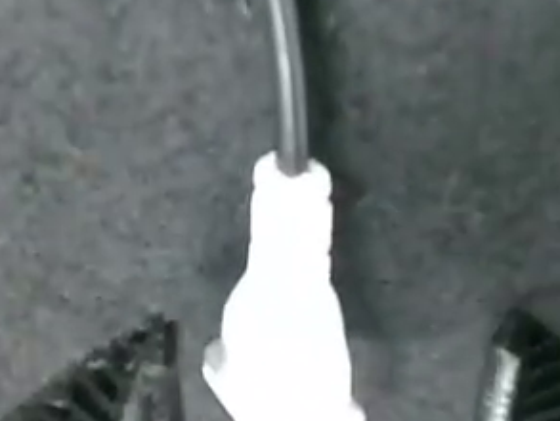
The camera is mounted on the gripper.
### How far off is the white two-prong plug at (281, 347) from whoever took this picture? I need it in millimeters. Number only.
113

### Point (234, 98): less than 60 mm from camera?
No.

### Could you tell me how far apart the white two-prong plug at (281, 347) and point (35, 155) really are? I need it in millimeters. Number only.
40

### Need depth of point (236, 222) from the camera. I need it in millimeters. Number only.
113

### Distance of point (151, 364) from the lens? I need it in millimeters. Number only.
117

### Checking: how far is point (35, 155) from my camera right now? I need it in millimeters. Number only.
110

